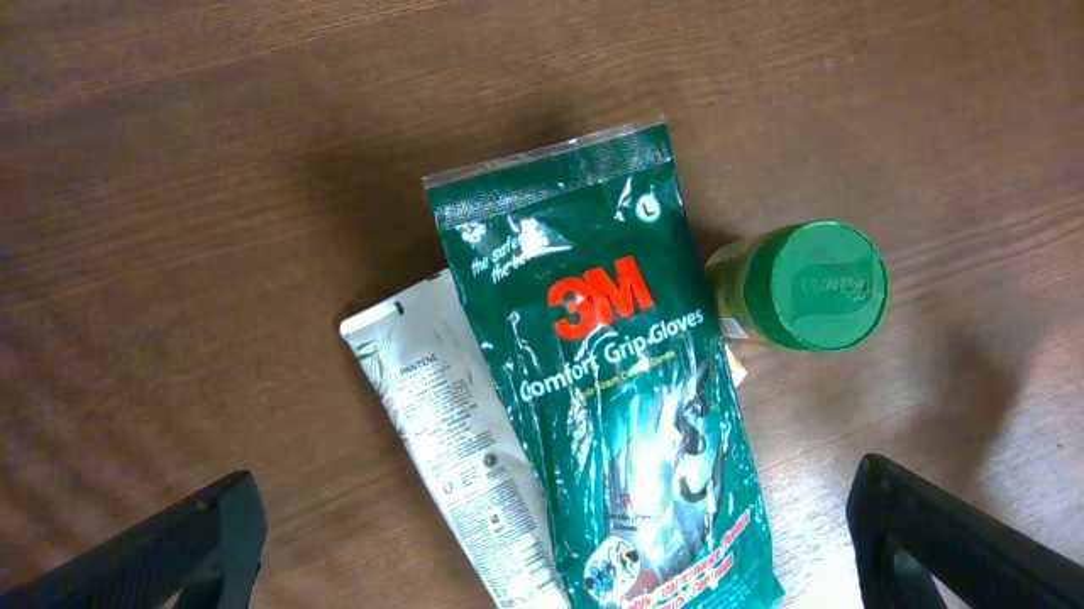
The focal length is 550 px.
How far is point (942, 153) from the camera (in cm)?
38.2
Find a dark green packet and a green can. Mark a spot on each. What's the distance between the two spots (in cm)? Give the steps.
Dark green packet: at (581, 285), depth ≈ 27.4 cm
Green can: at (800, 278), depth ≈ 26.8 cm
Difference in the image plane ≈ 10.7 cm
Depth difference = 27.4 − 26.8 = 0.6 cm
Total distance = √(difference in the image plane² + depth difference²) = √(10.7² + 0.6²) = 10.7 cm
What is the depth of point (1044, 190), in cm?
39.5
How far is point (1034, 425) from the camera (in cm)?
38.6
